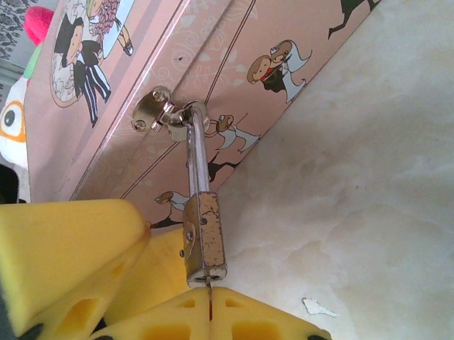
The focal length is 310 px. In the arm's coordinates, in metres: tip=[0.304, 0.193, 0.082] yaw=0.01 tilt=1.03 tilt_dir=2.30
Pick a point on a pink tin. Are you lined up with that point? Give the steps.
Pink tin: at (243, 57)
Where the gripper would land, going straight down: (208, 303)
Error right in the image ~ 0.001 m
Error up in the image ~ 0.098 m
Image right, in the arm's axes = (cos(yaw), sin(yaw)) = (cos(0.01), sin(0.01)) = (1.000, 0.010)
Image up, in the arm's axes = (-sin(yaw), cos(yaw)) = (-0.010, 1.000)
Move = error right * image right + error up * image up = 0.001 * (1.000, 0.010) + 0.098 * (-0.010, 1.000) = (0.000, 0.098) m
New position = tip + move = (0.304, 0.193) + (0.000, 0.098) = (0.304, 0.291) m
Distance to move = sqrt(0.000**2 + 0.098**2) = 0.098 m
Lined up (within 0.02 m)? 0.098 >= 0.02, so no
